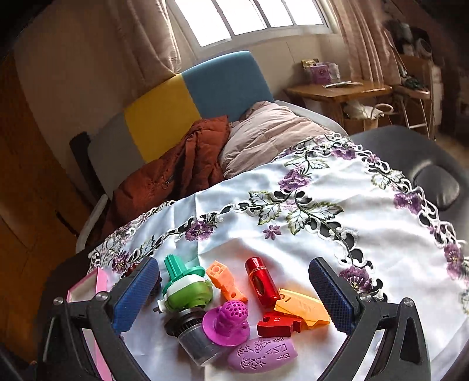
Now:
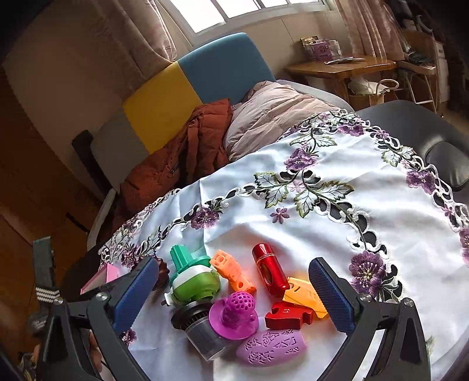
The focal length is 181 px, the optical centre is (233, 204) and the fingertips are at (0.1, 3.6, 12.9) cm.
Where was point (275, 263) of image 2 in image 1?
[267, 276]
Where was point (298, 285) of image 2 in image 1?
[289, 295]
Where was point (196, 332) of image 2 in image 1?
[189, 338]
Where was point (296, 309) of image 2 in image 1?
[286, 318]
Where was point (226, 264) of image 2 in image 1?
[221, 275]
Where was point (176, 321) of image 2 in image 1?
[169, 328]
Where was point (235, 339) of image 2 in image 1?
[228, 346]
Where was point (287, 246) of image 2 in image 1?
[278, 261]
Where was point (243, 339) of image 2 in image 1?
[235, 346]
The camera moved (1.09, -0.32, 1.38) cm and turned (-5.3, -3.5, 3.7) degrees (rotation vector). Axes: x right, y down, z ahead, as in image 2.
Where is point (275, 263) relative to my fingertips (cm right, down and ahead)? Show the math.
In image 1: (267, 276)
Lens distortion: small
Corrected for the turn = (267, 276) rotated by (5.3, 3.5, -3.7) degrees = (281, 255)
Disparity in y = 255 - 263 = -8 px, too small to triangulate
Depth ≈ 19.9 cm
Right of the camera ≈ 5.0 cm
Down from the camera ≈ 6.9 cm
Offset = (right, down, depth) - fingertips = (5.0, 6.9, 19.9) - (0.1, 3.6, 12.9) = (4.9, 3.3, 7.0) cm
Would the fingertips close on that exact spot? no
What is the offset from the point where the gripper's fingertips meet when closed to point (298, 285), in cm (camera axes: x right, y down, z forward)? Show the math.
In image 1: (289, 295)
Lens distortion: too large to triangulate
Depth ≈ 16.7 cm
Right of the camera ≈ 6.8 cm
Down from the camera ≈ 8.4 cm
Offset = (right, down, depth) - fingertips = (6.8, 8.4, 16.7) - (0.1, 3.6, 12.9) = (6.7, 4.8, 3.8) cm
Would the fingertips close on that exact spot? no
